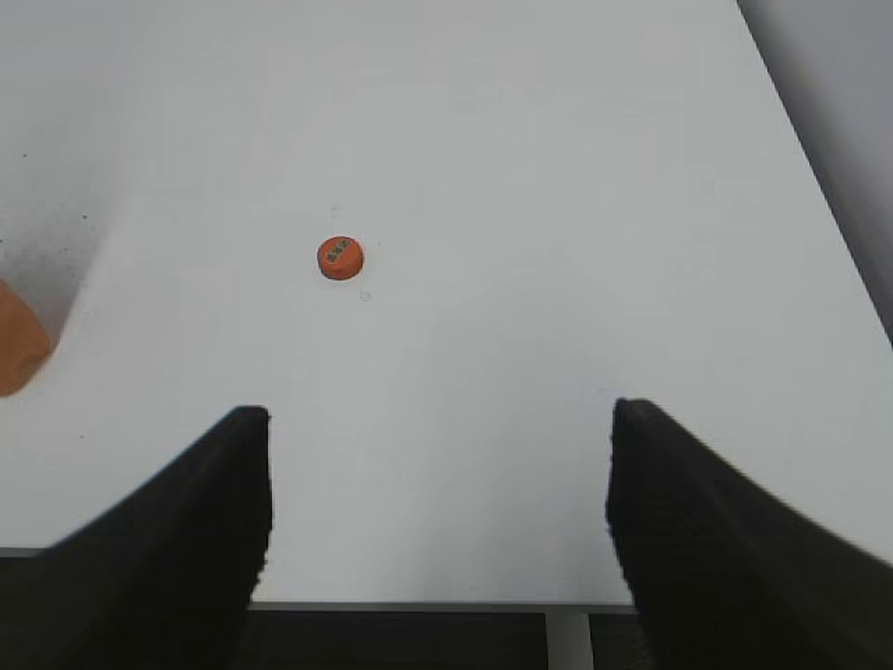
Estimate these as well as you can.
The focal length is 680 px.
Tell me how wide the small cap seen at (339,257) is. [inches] It measures about 1.1 in.
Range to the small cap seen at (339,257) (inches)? It's 16.9 in away.
